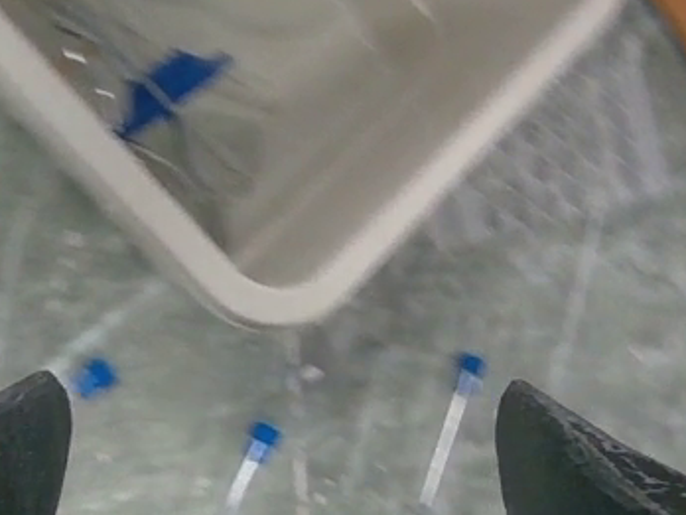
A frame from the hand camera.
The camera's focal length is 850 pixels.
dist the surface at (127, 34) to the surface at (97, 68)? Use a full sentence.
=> The straight-line distance between the surface at (127, 34) and the surface at (97, 68) is 2.6 centimetres.
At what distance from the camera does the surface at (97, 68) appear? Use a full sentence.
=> In camera coordinates, the surface at (97, 68) has a depth of 37.9 centimetres.
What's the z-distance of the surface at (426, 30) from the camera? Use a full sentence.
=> The surface at (426, 30) lies at roughly 41.9 centimetres from the camera.
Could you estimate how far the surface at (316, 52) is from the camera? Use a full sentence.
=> Relative to the camera, the surface at (316, 52) sits at a depth of 43.2 centimetres.
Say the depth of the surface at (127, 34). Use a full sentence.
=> The distance from the camera to the surface at (127, 34) is 39.4 centimetres.
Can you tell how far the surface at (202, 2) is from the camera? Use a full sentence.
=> Looking through the camera, the surface at (202, 2) is about 41.1 centimetres away.
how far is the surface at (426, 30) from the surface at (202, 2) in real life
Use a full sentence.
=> The direct distance between the surface at (202, 2) and the surface at (426, 30) works out to 10.9 centimetres.
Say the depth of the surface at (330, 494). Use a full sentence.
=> The camera is separated from the surface at (330, 494) by 41.1 centimetres.
